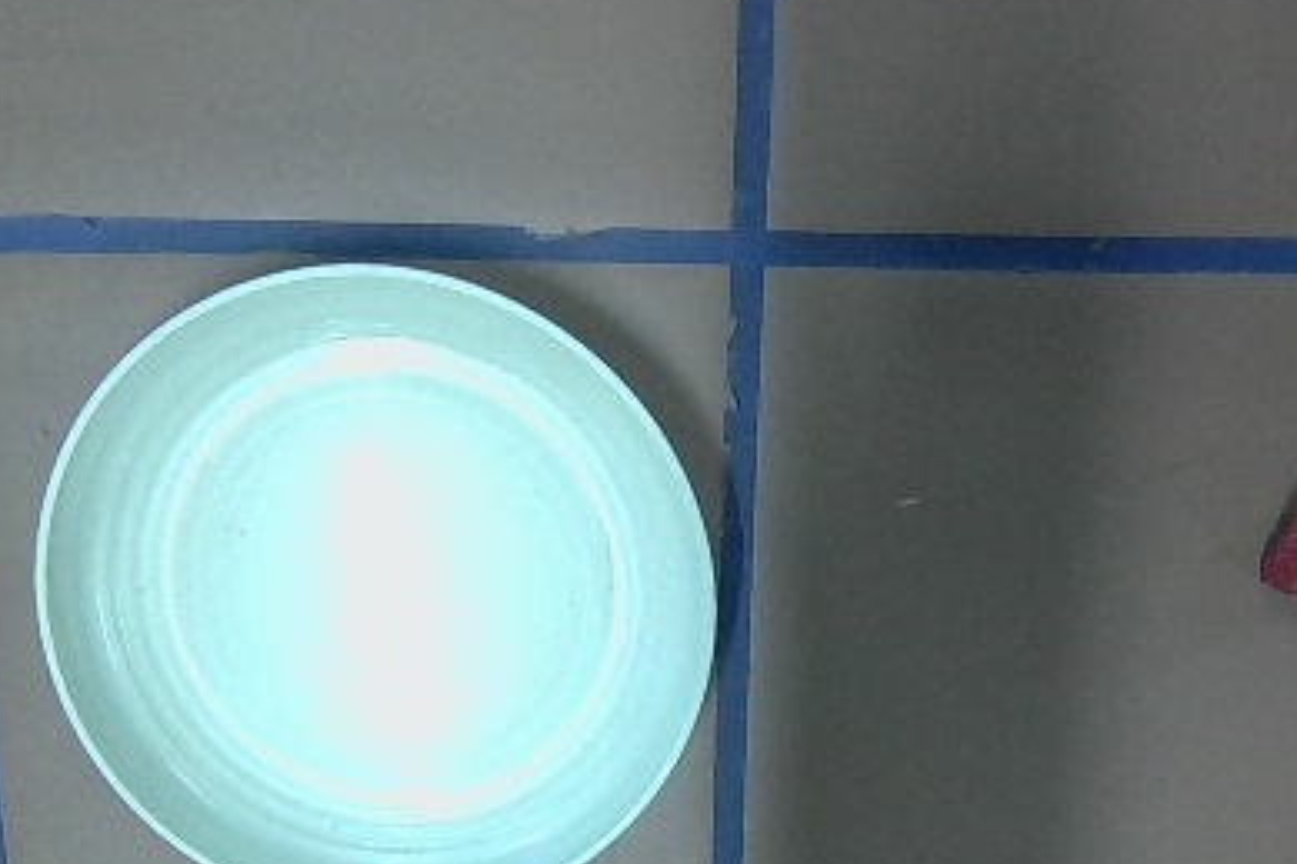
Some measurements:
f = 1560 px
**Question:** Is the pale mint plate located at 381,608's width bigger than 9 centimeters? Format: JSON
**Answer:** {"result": true}

